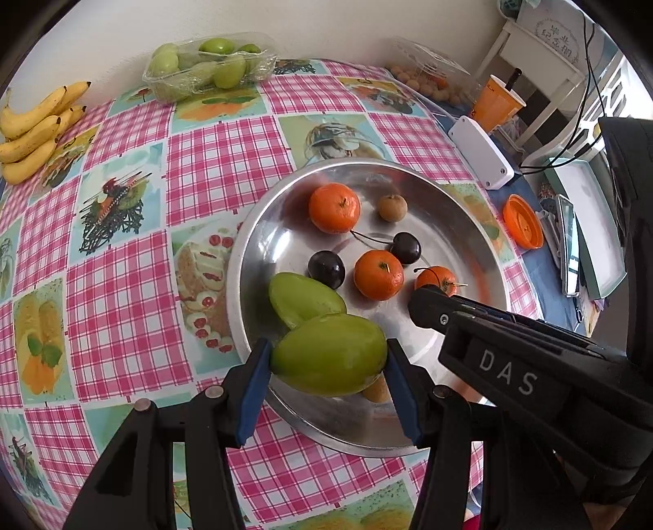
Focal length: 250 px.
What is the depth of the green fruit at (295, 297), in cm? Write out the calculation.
Physical size ≈ 3.8 cm
Edge pixels: (271, 305), (329, 288)
Size in the image = √((329 - 271)² + (305 - 288)²) = 60 px
Distance from the camera = focal length × physical size / size in the image = 250 × 3.8 / 60 = 15.8 cm
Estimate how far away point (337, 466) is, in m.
0.146
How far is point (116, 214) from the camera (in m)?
0.169
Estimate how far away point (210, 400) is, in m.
0.067
